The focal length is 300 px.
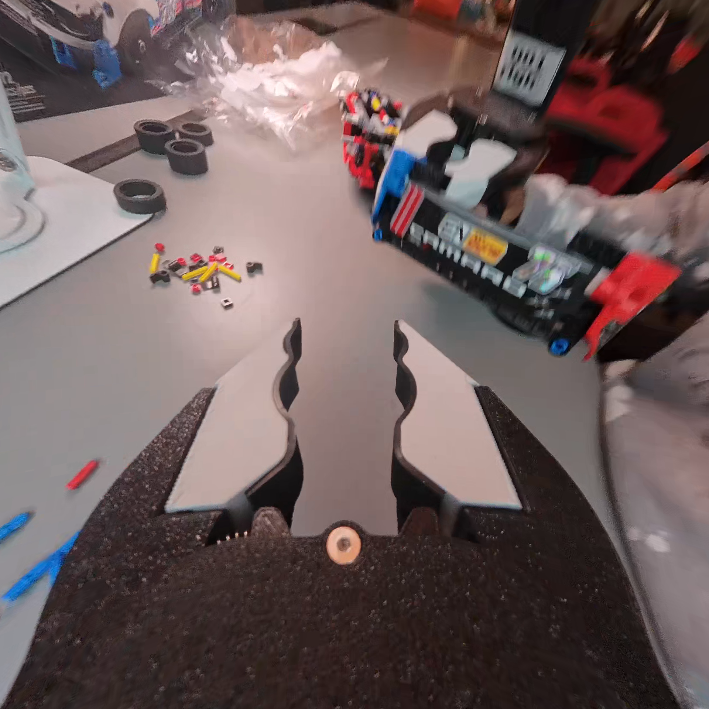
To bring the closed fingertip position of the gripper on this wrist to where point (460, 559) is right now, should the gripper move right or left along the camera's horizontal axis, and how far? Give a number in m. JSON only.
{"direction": "right", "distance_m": 0.018}

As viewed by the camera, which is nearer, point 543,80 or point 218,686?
point 218,686

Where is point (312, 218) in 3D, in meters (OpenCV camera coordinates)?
(-0.051, -0.162, 0.356)

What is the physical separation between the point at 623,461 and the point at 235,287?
345mm

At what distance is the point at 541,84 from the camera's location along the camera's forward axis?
0.663 ft

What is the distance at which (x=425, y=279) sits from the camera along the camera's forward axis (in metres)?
0.33

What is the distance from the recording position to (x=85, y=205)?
0.948 feet

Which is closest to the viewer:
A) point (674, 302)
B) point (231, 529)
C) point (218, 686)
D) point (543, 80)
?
point (218, 686)

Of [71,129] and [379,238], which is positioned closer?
[379,238]

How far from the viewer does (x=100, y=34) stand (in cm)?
37.1

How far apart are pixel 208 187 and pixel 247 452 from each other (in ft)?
1.26

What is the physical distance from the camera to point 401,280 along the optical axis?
12.66 inches

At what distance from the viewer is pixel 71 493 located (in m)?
0.16

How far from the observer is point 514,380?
272 mm

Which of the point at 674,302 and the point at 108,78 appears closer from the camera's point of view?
the point at 674,302

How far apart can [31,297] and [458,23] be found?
289.3 centimetres

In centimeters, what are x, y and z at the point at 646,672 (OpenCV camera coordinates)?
(4.1, 4.5, 4.2)

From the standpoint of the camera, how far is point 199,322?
242 millimetres

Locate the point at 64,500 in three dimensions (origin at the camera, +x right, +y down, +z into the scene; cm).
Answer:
(-15.5, 7.8, 15.9)

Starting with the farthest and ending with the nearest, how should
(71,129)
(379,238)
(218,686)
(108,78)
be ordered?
(108,78) → (71,129) → (379,238) → (218,686)

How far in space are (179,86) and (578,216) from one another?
583mm

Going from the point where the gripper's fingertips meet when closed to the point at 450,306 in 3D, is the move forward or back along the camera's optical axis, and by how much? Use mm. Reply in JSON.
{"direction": "forward", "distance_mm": 161}

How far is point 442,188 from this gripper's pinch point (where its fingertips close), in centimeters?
9.4

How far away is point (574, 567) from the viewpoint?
5.3cm

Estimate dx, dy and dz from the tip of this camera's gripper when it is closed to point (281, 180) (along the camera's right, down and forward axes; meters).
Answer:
(-0.097, -0.215, 0.239)

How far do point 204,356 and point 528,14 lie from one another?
30.3 cm

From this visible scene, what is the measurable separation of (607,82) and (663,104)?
207mm
